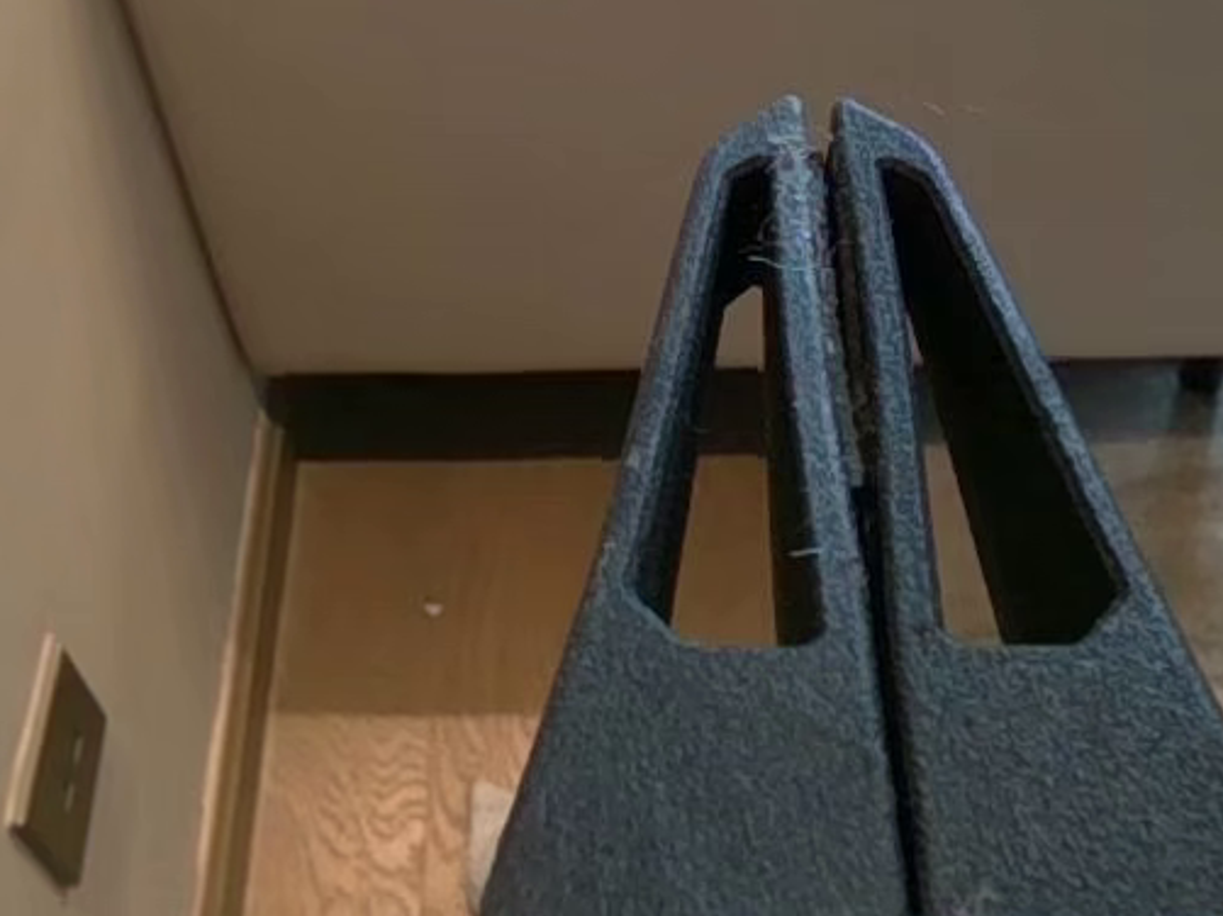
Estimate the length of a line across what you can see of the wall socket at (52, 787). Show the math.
Physical span ≈ 8.7 cm
Opposite edges: (40, 864), (73, 667)
Span in pixels = sqrt((73 - 40)^2 + (864 - 667)^2) = 200 px
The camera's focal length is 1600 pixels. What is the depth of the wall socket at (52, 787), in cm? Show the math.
Distance = focal length * physical span / span in pixels = 1600 * 8.7 / 200 = 69.6 cm
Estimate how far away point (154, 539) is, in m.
0.906
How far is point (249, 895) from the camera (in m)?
1.049
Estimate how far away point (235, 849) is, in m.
1.027
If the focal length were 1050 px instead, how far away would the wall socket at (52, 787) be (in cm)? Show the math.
Distance = focal length * physical span / span in pixels = 1050 * 8.7 / 200 = 45.7 cm
